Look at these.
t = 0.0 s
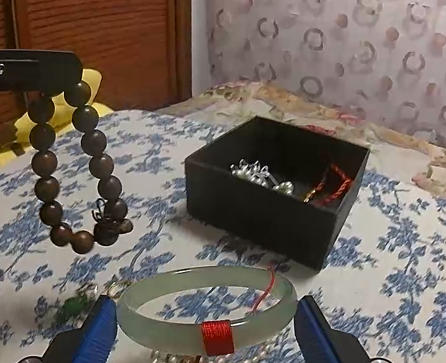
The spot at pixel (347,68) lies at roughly 189.0 centimeters from the camera.
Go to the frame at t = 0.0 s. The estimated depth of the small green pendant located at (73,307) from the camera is 19.7 centimeters.
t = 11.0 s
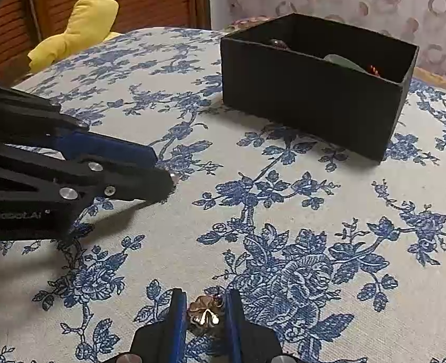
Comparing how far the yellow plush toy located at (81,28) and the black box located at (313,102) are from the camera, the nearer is the black box.
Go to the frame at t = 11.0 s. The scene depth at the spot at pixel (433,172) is 19.3 centimeters.
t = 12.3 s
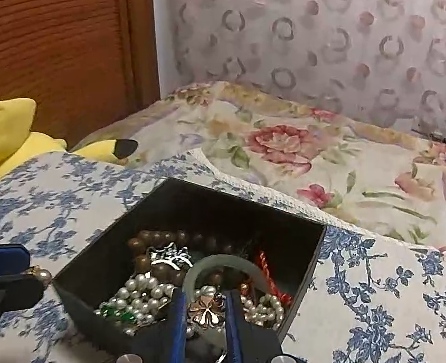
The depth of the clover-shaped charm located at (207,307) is 18.4 centimeters.
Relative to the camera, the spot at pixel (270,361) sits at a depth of 7.5 centimeters.
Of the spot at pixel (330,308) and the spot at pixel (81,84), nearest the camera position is the spot at pixel (330,308).
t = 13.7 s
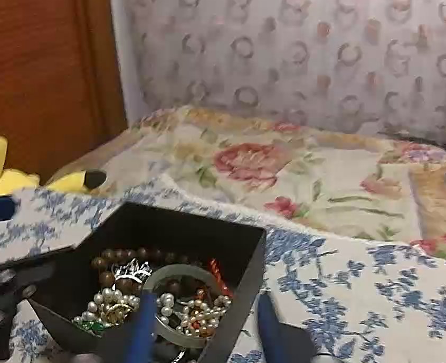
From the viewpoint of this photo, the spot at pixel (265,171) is 103.2 centimeters away.
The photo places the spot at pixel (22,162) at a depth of 93.7 centimeters.
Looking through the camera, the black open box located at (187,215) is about 25.7 centimeters away.
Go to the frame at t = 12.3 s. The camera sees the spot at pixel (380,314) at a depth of 20.9 centimeters.
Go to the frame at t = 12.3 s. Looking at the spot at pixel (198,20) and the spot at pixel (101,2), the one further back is the spot at pixel (198,20).
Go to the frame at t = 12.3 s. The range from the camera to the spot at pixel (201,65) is 216.1 centimeters.
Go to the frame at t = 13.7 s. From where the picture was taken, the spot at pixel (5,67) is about 80.9 centimeters away.
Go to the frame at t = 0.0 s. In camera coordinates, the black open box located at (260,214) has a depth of 24.2 centimeters.
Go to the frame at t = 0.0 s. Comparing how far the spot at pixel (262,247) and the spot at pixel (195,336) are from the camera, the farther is the spot at pixel (262,247).
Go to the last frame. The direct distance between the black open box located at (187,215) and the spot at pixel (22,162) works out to 93.8 centimeters.
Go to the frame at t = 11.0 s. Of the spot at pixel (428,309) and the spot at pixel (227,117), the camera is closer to the spot at pixel (428,309).
